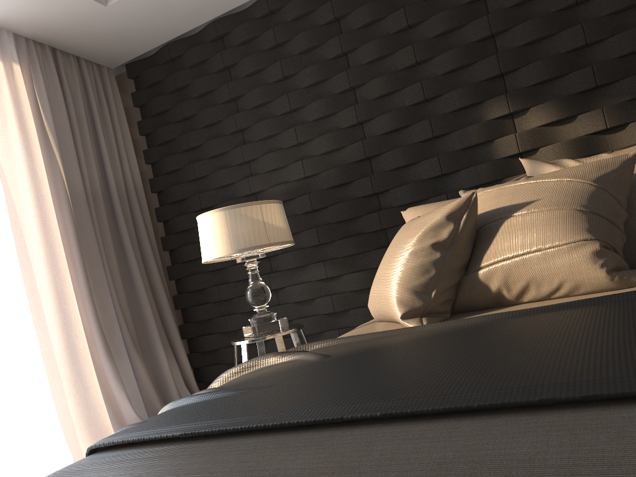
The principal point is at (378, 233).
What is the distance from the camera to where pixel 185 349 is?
372 centimetres

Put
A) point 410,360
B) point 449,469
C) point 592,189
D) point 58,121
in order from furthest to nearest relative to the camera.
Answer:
point 58,121 > point 592,189 > point 410,360 > point 449,469

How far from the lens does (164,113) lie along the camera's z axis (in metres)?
3.62

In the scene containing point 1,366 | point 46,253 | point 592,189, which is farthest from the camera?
point 46,253

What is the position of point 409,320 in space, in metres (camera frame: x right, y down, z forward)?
(0.09, 0.26, 1.64)

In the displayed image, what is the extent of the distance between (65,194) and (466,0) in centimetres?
239

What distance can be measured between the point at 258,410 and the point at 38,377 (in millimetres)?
2286

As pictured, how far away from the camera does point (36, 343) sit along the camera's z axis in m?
2.79

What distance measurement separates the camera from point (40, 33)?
3096 mm

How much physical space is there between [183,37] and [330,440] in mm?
3374

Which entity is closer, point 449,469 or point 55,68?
point 449,469

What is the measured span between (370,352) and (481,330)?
269mm

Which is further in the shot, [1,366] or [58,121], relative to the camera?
[58,121]

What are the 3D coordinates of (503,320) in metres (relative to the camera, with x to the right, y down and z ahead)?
(0.31, 0.21, 1.34)

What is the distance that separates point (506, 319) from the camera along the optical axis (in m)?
1.34

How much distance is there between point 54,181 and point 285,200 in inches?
49.8

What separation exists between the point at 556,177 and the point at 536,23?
1167mm

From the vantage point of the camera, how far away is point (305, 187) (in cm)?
319

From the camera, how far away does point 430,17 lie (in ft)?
9.17

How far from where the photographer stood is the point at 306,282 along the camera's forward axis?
3.20 metres

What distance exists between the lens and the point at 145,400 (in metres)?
3.21

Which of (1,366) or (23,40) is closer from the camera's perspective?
(1,366)

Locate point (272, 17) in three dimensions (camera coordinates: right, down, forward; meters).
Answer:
(-0.62, -1.27, 3.23)
